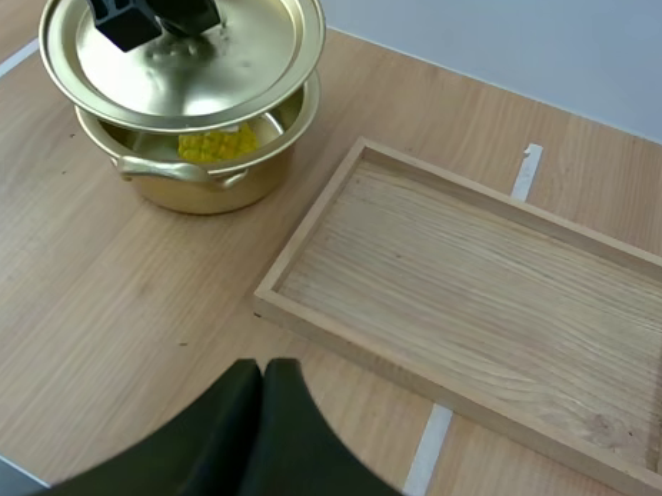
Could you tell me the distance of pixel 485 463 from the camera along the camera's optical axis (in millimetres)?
318

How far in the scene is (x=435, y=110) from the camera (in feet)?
1.59

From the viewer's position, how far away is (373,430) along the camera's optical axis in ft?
1.06

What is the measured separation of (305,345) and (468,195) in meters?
0.17

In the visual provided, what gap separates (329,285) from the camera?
0.37 m

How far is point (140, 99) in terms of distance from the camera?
12.31 inches

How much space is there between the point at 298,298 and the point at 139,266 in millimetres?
111

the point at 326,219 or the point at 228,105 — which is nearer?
the point at 228,105

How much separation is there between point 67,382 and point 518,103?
16.67 inches

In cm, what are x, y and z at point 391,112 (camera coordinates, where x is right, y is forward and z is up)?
(5.2, 47.9, 11.8)

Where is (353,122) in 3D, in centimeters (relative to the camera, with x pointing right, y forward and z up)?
(1.9, 46.9, 10.7)

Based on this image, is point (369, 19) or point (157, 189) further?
point (369, 19)

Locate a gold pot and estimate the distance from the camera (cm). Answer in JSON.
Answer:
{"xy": [199, 179], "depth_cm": 33.0}

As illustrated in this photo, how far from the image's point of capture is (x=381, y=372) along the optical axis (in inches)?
13.32

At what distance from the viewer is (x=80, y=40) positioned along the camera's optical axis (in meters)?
0.33

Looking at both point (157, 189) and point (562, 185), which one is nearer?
point (157, 189)

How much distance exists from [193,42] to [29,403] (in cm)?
23.2

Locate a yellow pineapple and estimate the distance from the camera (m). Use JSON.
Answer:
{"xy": [215, 143], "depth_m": 0.365}

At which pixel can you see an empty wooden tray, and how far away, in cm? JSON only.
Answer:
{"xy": [496, 298], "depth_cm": 37.0}

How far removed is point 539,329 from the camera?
1.179ft
